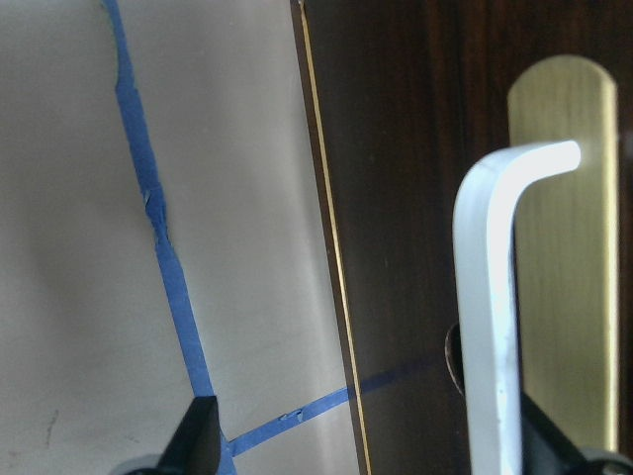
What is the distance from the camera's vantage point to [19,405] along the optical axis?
8.19 inches

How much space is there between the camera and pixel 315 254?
271mm

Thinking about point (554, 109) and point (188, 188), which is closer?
point (554, 109)

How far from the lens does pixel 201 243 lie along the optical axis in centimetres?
23.7

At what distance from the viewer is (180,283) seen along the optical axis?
23.5 cm

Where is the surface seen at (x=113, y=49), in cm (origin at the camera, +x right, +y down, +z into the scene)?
(-9.5, -8.6, 20.9)

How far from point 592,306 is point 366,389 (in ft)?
0.534

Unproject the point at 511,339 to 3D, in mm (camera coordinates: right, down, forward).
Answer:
(51, 27, 122)

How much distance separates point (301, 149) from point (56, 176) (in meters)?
0.122

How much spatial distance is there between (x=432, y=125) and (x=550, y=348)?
85mm

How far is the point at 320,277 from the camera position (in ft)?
0.902

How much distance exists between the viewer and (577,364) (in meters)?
0.130

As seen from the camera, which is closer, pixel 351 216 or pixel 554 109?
pixel 554 109

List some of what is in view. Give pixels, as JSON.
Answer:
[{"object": "drawer", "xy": [406, 198]}]

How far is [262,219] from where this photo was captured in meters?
0.252

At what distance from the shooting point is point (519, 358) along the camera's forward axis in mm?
144

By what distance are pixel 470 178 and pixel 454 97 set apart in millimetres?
47

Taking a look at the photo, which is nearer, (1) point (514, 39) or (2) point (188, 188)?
(1) point (514, 39)
